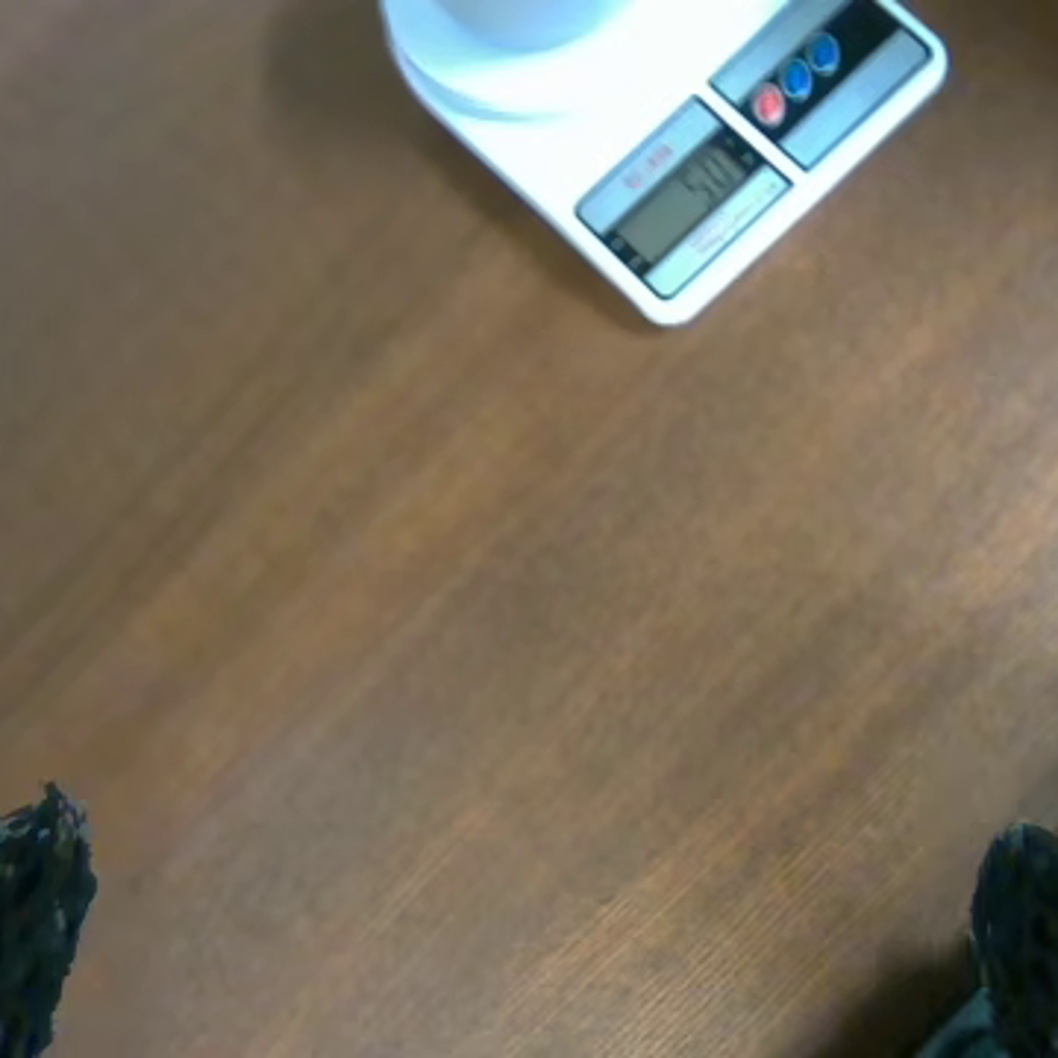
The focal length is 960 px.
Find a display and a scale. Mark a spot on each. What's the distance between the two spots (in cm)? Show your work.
Display: at (712, 171), depth ≈ 37.0 cm
Scale: at (674, 119), depth ≈ 37.4 cm
Offset across the image ≈ 2.7 cm
Depth offset = 37.4 − 37.0 = 0.4 cm
Distance = √(offset across the image² + depth offset²) = √(2.7² + 0.4²) = 2.7 cm
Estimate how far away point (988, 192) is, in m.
0.36
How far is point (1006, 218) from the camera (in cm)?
36.0
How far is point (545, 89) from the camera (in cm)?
37.4
